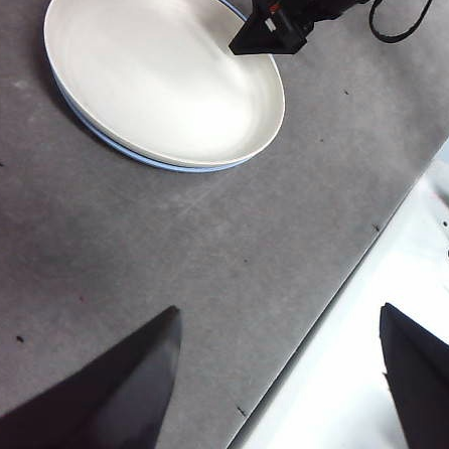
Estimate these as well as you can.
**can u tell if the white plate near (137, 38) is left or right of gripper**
Compared with the jaws, the white plate near (137, 38) is off to the left.

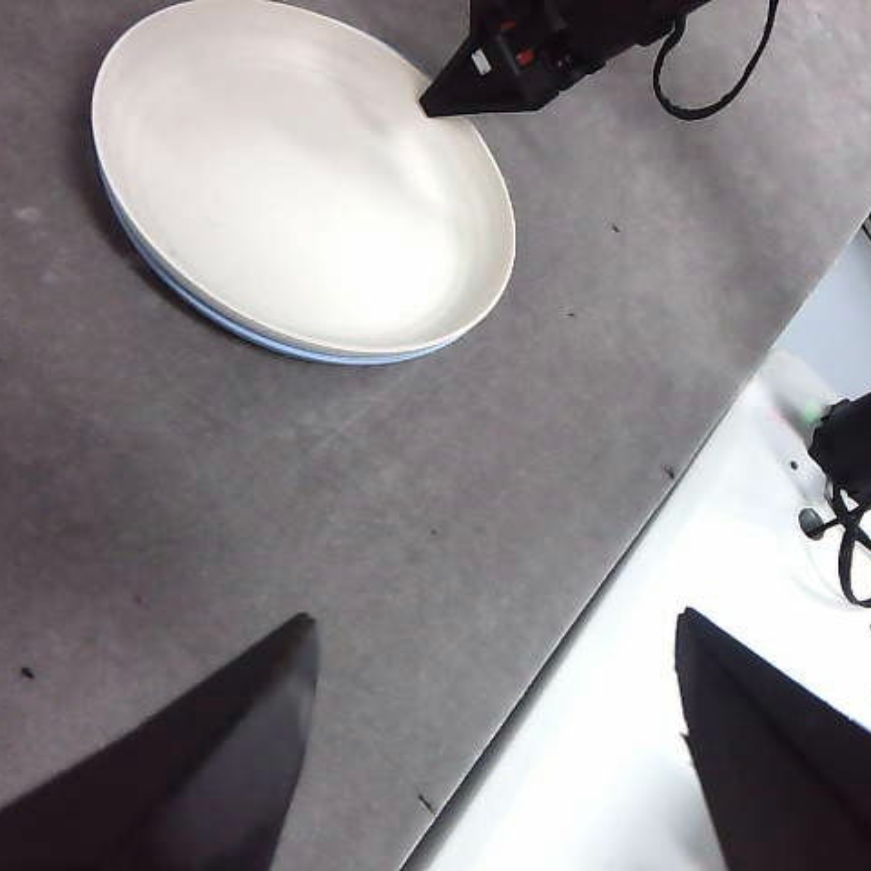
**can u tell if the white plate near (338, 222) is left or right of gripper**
Compared with the jaws, the white plate near (338, 222) is off to the left.

